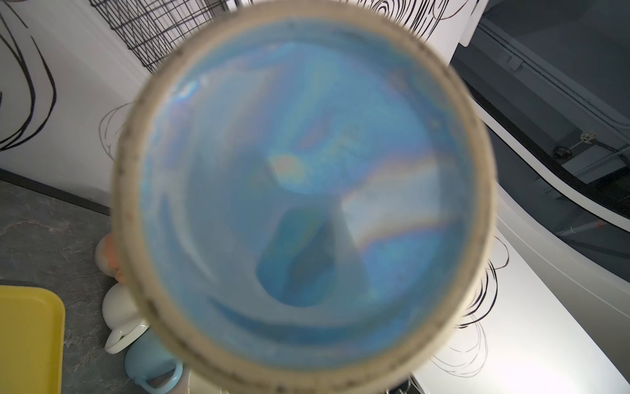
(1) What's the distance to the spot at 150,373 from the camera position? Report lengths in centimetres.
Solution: 34.3cm
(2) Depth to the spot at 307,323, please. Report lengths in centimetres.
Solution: 8.6cm
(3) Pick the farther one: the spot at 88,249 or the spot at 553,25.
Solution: the spot at 553,25
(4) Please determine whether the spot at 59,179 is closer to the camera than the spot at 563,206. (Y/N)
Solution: Y
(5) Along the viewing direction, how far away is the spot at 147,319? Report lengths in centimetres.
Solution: 7.3cm
